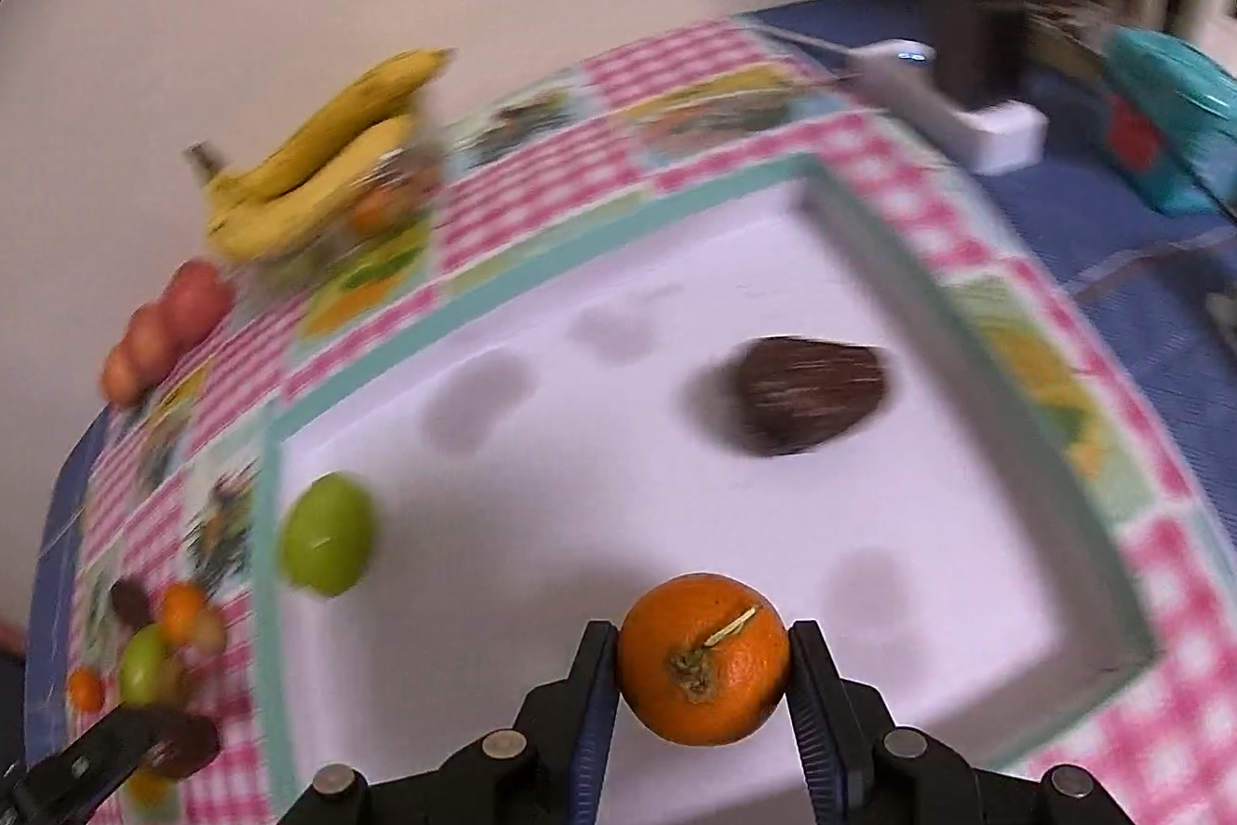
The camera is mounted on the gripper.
Teleop here, how wide is the dark brown fruit at (804, 391) so I can set the jaws? Answer: 3.3 cm
Quick one: is the orange at (701, 647) under 5 cm wide? Answer: Yes
Which object, the dark brown fruit at (804, 391) or the tray, has more distance to the camera? Answer: The tray
The green fruit at (329, 525) and the orange at (701, 647): which is further from the camera? Answer: The green fruit
